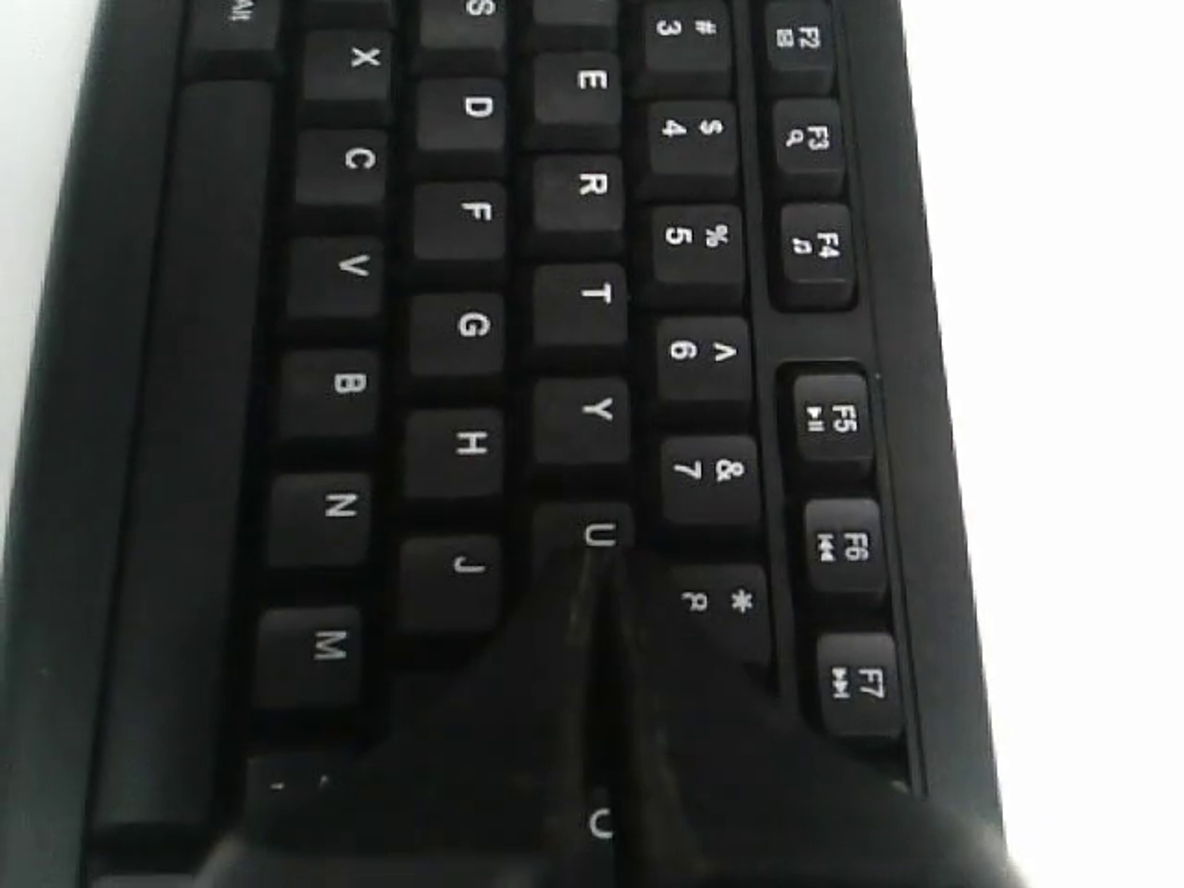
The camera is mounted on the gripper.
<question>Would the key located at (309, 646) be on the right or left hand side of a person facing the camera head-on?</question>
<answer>Right.</answer>
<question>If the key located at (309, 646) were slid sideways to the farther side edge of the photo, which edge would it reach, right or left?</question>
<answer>Right.</answer>
